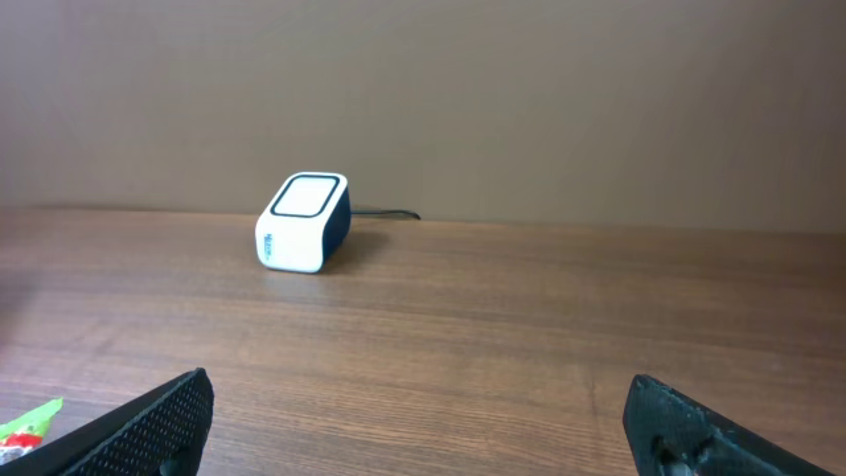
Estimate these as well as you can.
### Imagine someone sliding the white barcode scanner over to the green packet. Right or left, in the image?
Left.

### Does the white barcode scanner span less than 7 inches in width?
Yes.

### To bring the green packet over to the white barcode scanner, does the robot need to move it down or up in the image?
Up.

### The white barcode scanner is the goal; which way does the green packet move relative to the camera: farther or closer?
Farther.

